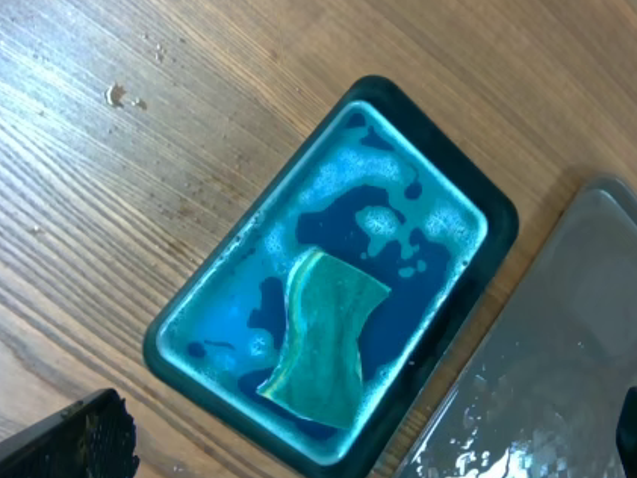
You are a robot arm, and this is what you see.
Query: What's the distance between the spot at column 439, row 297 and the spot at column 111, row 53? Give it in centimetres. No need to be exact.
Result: 31 centimetres
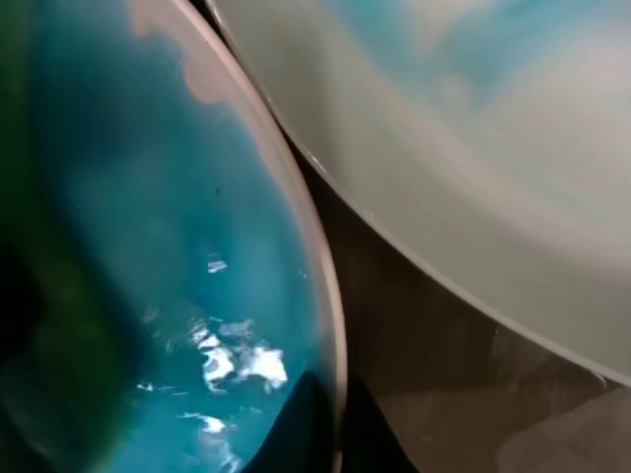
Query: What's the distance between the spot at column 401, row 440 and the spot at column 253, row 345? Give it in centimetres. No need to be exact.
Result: 4 centimetres
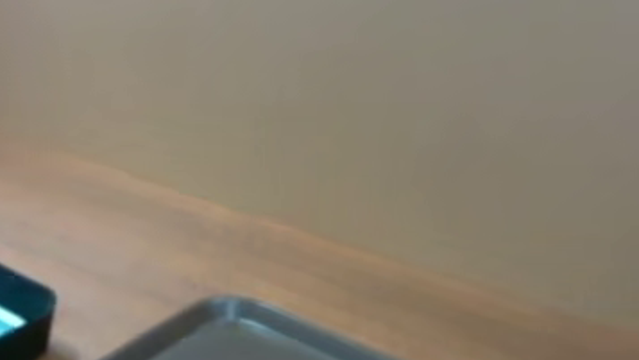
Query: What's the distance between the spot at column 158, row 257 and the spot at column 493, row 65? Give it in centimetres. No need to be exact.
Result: 38 centimetres
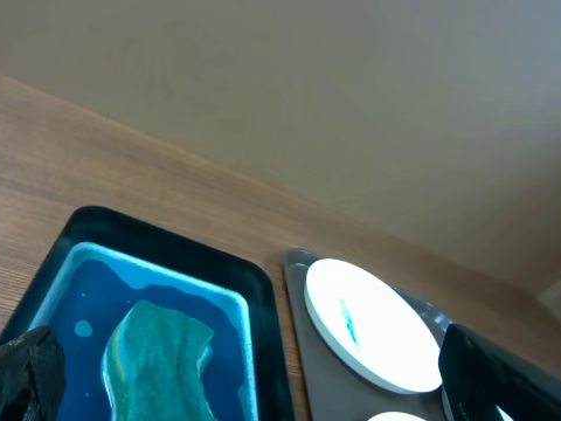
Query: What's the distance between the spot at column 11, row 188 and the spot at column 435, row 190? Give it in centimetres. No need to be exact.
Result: 69 centimetres
